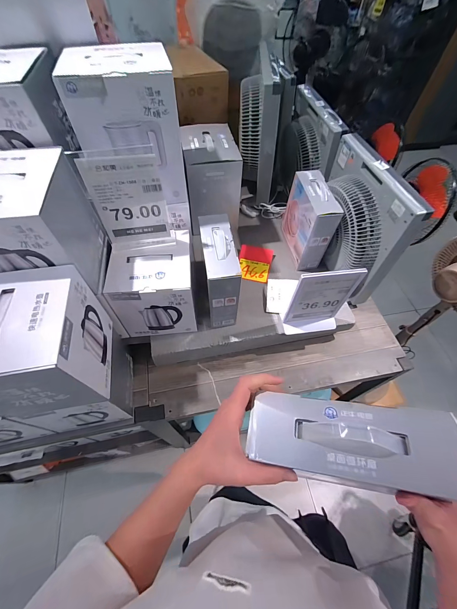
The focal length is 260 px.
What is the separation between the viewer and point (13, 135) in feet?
1.457

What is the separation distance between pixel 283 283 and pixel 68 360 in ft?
1.984

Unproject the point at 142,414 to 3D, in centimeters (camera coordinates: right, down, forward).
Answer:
(-23.3, 29.8, 69.9)

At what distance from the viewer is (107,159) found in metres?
0.456

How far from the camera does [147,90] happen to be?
44.8 cm

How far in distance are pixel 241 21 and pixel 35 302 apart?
1055mm

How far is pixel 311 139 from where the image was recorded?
0.894 metres

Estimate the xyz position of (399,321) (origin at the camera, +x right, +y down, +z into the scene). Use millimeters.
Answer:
(789, 78, 1192)

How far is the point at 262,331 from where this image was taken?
739 millimetres

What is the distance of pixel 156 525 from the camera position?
1.098ft

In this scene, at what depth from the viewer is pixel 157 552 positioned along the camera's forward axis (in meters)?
0.337

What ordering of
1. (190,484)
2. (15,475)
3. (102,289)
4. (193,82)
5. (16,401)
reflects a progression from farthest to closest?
1. (15,475)
2. (193,82)
3. (102,289)
4. (16,401)
5. (190,484)

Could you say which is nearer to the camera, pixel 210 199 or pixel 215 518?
pixel 215 518

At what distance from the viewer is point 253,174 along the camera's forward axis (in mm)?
927

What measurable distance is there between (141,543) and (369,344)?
2.526 feet

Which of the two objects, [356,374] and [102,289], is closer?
[102,289]

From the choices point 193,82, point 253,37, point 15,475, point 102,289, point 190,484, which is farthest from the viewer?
point 15,475

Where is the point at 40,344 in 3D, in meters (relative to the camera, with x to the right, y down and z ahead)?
(-0.265, 0.057, 0.365)

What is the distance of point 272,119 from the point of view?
745 millimetres

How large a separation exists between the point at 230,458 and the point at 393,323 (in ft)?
3.940

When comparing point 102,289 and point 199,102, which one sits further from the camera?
point 199,102

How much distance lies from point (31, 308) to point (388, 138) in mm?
1380

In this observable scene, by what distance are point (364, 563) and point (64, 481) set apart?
1.396 m
